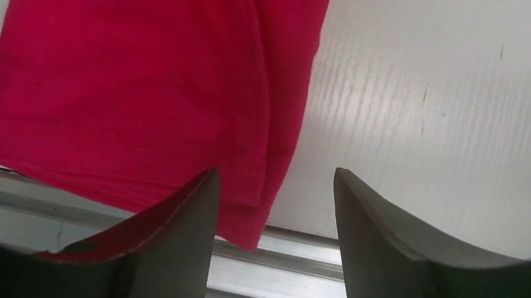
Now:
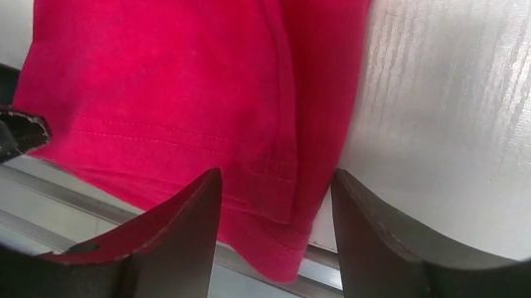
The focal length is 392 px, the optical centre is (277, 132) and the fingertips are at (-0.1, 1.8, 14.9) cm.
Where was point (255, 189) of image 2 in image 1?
[226, 184]
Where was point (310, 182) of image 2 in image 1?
[272, 178]
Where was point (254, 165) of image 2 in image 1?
[230, 167]
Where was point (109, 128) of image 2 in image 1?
[95, 137]
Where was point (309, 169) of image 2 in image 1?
[272, 169]
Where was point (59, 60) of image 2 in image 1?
[35, 74]
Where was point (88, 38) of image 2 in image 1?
[69, 58]
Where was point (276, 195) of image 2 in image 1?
[250, 188]
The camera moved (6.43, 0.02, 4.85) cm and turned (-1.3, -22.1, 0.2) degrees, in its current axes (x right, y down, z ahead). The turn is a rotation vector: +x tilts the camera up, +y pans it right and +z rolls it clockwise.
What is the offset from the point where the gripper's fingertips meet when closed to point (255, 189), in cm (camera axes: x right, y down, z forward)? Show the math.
In image 1: (226, 184)
Lens distortion: small
With the camera's turn undone = (226, 184) rotated by (1.3, 22.1, -0.2) degrees = (380, 176)
Disparity in x = 380 - 255 = 125 px
Pixels from centre = 380 - 277 = 103 px
Depth = (focal length * move right - pixels from centre * move ahead) / disparity = (392 * 6.43 - 103 * 4.85) / 125 = (2520.56 - 499.55) / 125 = 2021.01 / 125 = 16.2 cm
Right of the camera = (x - centre x) * depth / focal length = (255 - 277) * 16.2 / 392 = -0.9 cm
Down from the camera = (y - centre y) * depth / focal length = (189 - 132) * 16.2 / 392 = 2.4 cm
From the fingertips = (right, down, depth) - fingertips = (-0.9, 2.4, 16.2) - (-0.1, 1.8, 14.9) = (-0.8, 0.6, 1.3) cm
Between the fingers? maybe
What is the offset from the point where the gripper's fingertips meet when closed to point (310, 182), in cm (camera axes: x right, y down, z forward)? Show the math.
In image 1: (272, 178)
Lens distortion: small
With the camera's turn undone = (272, 178) rotated by (1.3, 22.1, -0.2) degrees = (430, 172)
Disparity in x = 430 - 310 = 120 px
Pixels from centre = 430 - 277 = 153 px
Depth = (focal length * move right - pixels from centre * move ahead) / disparity = (392 * 6.43 - 153 * 4.85) / 120 = (2520.56 - 742.05) / 120 = 1778.51 / 120 = 14.8 cm
Right of the camera = (x - centre x) * depth / focal length = (310 - 277) * 14.8 / 392 = 1.2 cm
Down from the camera = (y - centre y) * depth / focal length = (182 - 132) * 14.8 / 392 = 1.9 cm
From the fingertips = (right, down, depth) - fingertips = (1.2, 1.9, 14.8) - (-0.1, 1.8, 14.9) = (1.3, 0.1, -0.1) cm
Between the fingers? yes
